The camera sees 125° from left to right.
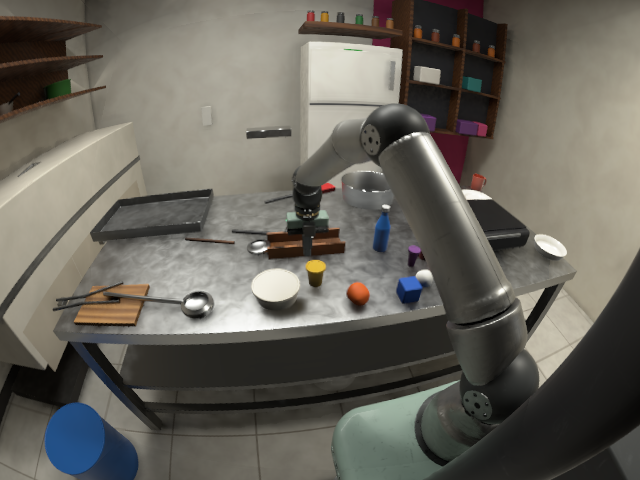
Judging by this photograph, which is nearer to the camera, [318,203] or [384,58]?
[318,203]

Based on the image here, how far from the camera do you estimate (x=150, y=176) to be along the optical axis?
9.716 ft

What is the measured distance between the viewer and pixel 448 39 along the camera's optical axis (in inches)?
87.69

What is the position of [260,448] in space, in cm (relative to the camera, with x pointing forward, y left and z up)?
(114.7, 28.8, -100.8)

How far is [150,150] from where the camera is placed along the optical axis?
9.191 ft

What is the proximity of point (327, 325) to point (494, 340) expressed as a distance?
56.1 centimetres

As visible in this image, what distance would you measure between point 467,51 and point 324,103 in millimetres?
1571

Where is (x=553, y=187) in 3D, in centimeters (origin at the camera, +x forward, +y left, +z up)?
(213.3, -221.9, 49.9)

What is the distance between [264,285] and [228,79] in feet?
8.524

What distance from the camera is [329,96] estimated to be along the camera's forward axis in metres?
2.206

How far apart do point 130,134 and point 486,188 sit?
391.3 cm

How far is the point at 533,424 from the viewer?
0.091m

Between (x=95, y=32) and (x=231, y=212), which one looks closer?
(x=231, y=212)

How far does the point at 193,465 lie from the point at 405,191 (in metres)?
1.505

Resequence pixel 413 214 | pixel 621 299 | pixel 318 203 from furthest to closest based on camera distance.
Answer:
pixel 318 203
pixel 413 214
pixel 621 299

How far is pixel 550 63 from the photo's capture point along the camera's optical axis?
1797 millimetres

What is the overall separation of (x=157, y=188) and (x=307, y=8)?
259.6 centimetres

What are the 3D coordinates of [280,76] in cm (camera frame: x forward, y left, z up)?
(266.6, 40.5, 167.7)

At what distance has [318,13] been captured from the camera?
234.4 cm

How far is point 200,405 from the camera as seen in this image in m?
1.117

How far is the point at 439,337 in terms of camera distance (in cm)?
121.5

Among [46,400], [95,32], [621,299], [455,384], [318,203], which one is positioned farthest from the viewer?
[95,32]

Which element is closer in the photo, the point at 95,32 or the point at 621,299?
the point at 621,299
